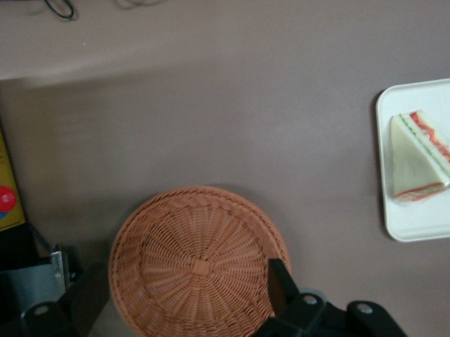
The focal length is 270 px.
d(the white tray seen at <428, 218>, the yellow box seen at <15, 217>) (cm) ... 70.3
